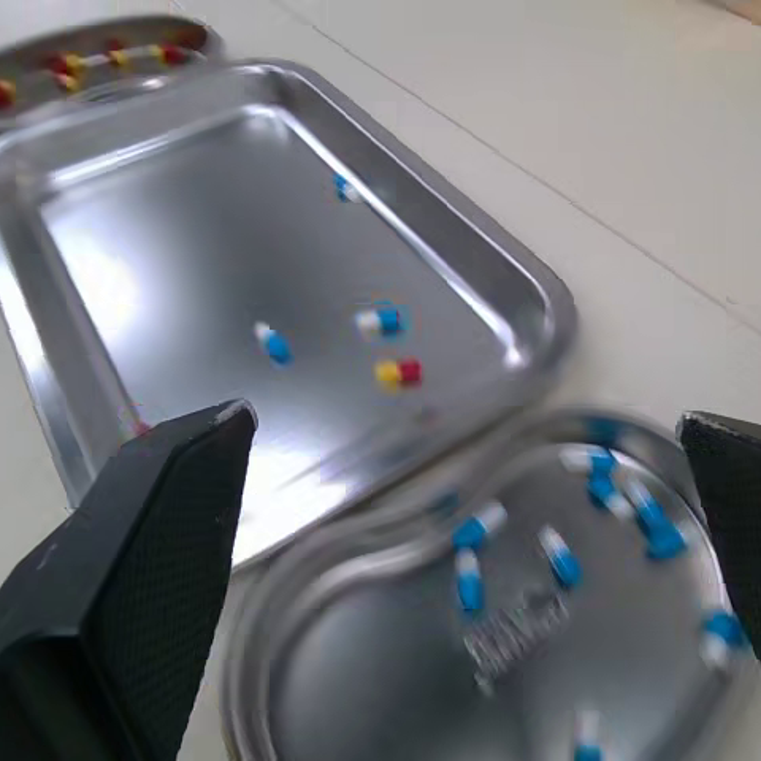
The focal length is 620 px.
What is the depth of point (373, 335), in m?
0.289
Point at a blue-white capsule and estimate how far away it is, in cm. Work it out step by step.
Pixel: (565, 563)
Endpoints: (545, 526), (575, 586)
Size in the image = √((575 − 545)² + (586 − 526)²) = 67 px
Actual size ≈ 2.3 cm
Depth = focal length × actual size / size in the image = 620 × 2.3 / 67 = 21.3 cm
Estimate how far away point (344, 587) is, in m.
0.214
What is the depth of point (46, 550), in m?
0.062
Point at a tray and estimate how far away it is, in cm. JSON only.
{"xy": [170, 221], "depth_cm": 34.0}
